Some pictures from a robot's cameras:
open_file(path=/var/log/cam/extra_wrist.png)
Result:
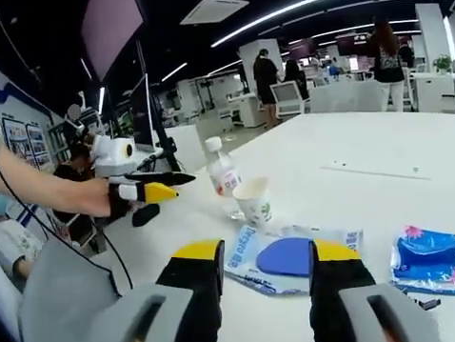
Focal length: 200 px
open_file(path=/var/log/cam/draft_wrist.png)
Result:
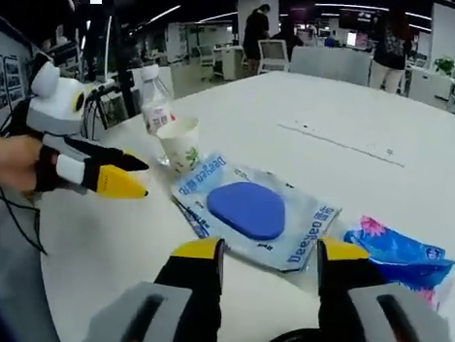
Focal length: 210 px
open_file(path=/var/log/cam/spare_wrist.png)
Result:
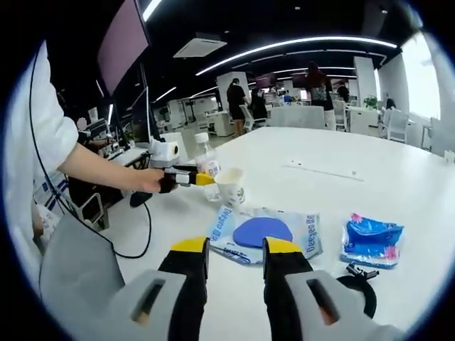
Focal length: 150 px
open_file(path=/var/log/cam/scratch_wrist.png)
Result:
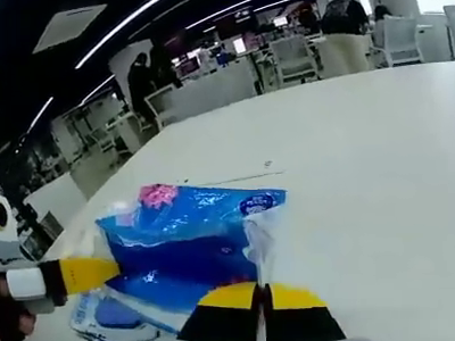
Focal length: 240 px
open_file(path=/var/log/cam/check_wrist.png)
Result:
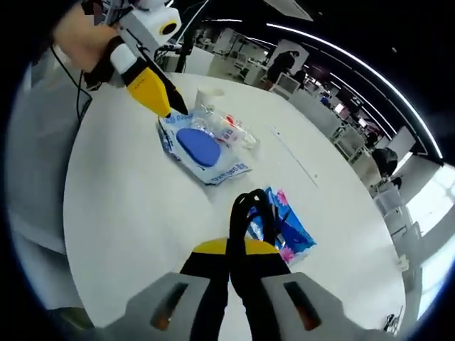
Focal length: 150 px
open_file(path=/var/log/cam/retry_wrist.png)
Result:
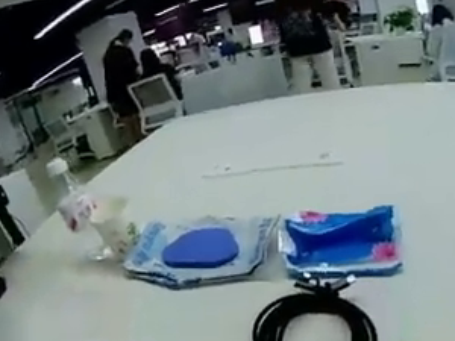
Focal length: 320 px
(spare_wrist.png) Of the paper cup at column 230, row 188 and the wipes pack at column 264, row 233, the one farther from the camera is the paper cup.
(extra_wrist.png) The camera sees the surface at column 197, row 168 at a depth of 232.8 cm.
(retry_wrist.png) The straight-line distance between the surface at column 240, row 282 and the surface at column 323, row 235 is 11.0 cm.
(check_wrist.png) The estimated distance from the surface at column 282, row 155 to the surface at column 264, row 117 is 22.4 cm.
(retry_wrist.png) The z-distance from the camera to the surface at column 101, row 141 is 440.4 cm.
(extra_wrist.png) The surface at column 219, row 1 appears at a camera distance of 222.5 cm.
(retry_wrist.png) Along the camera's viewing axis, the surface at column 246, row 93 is 130.3 cm out.
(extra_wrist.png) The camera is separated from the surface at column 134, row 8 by 36.2 cm.
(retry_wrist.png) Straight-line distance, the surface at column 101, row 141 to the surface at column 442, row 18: 444.7 cm.
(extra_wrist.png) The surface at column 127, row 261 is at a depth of 39.8 cm.
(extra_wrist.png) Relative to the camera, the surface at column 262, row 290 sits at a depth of 25.0 cm.
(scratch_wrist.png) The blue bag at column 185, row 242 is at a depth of 13.0 cm.
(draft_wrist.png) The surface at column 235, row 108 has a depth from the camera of 57.9 cm.
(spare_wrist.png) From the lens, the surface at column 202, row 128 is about 492.0 cm away.
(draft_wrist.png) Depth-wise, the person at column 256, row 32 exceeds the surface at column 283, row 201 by 248.6 cm.
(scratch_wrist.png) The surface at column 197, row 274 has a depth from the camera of 12.9 cm.
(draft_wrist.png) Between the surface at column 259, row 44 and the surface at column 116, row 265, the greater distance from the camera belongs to the surface at column 259, row 44.
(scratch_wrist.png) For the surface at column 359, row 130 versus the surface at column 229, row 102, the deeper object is the surface at column 229, row 102.
